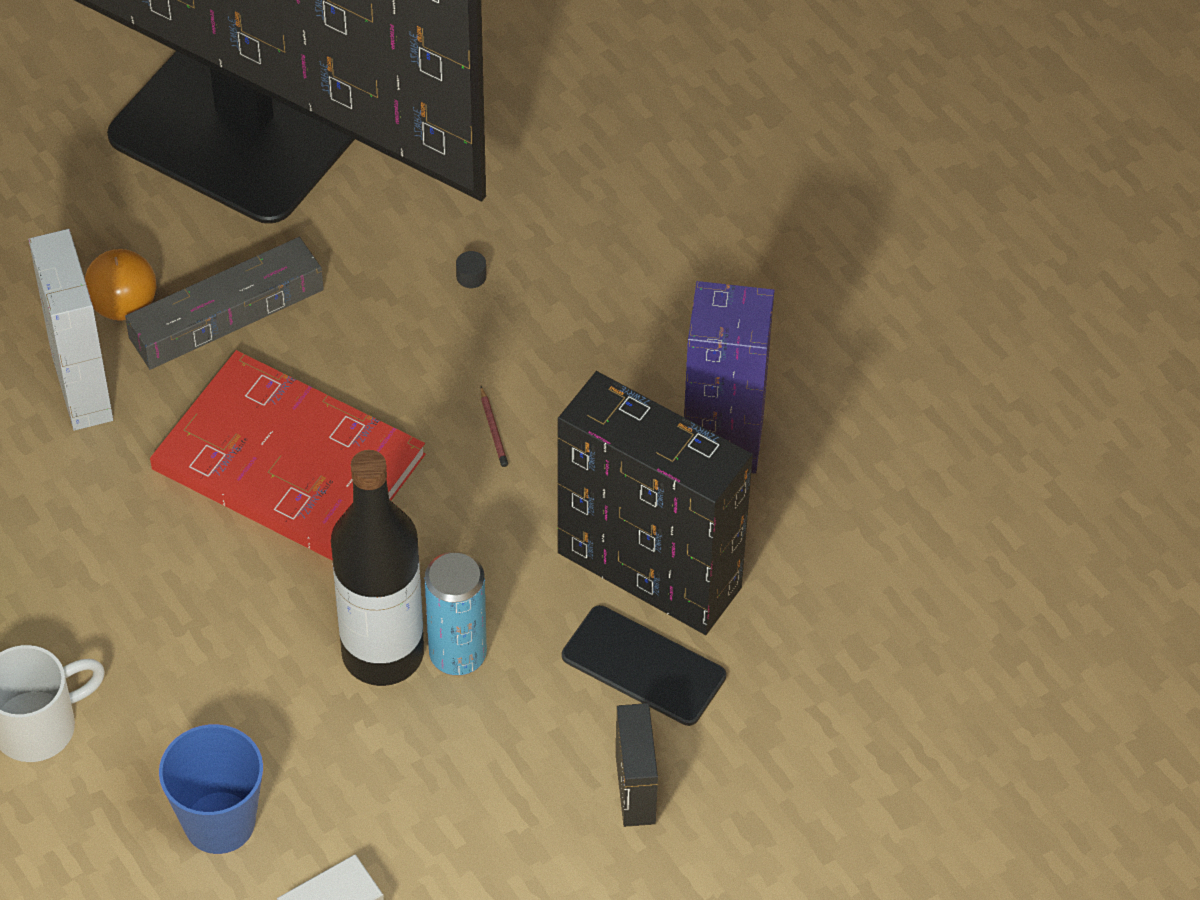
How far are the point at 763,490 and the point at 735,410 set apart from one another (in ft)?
0.349

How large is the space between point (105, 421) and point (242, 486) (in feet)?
0.533

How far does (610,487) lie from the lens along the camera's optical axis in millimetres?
3102

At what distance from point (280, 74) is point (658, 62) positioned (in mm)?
422

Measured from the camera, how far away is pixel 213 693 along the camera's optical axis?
315.7cm

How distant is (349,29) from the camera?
327.8cm

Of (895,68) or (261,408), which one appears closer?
(261,408)

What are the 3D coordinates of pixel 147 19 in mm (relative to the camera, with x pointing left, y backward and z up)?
(451, -3462, 429)

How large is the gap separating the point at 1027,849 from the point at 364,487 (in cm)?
67.5

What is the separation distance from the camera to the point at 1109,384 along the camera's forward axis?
336.6cm

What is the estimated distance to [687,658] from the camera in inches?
124.95

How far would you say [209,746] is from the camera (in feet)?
9.990

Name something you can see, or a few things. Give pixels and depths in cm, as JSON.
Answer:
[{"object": "book", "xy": [279, 451], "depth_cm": 328.7}, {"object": "box", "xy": [71, 329], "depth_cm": 319.6}]

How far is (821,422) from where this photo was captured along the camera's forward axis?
3336 millimetres

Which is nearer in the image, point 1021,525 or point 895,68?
point 1021,525

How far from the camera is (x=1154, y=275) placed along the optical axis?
11.296 ft

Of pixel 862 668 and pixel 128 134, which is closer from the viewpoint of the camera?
pixel 862 668

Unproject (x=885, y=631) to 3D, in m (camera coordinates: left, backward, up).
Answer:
(-0.263, -3.202, -0.167)
